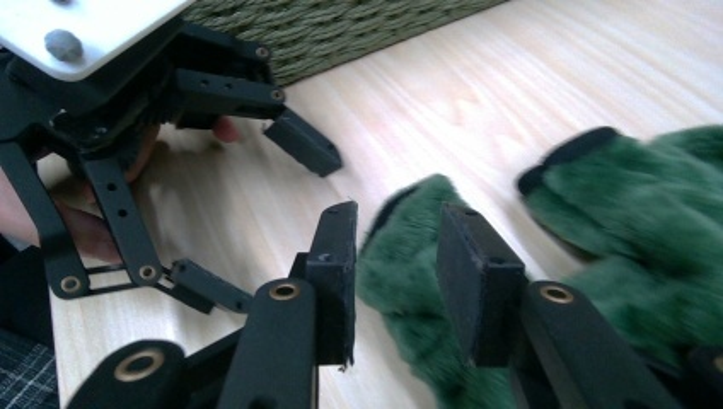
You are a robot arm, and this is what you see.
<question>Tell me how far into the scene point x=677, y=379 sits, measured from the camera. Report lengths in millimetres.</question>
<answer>59 millimetres</answer>
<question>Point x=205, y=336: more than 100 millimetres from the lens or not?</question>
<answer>yes</answer>
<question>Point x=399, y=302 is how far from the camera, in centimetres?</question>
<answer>14.6 centimetres</answer>
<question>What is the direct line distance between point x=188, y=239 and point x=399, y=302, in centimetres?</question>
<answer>12.0 centimetres</answer>
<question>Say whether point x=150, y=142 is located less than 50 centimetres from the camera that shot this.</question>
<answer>yes</answer>
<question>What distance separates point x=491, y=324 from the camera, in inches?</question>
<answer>2.9 inches</answer>
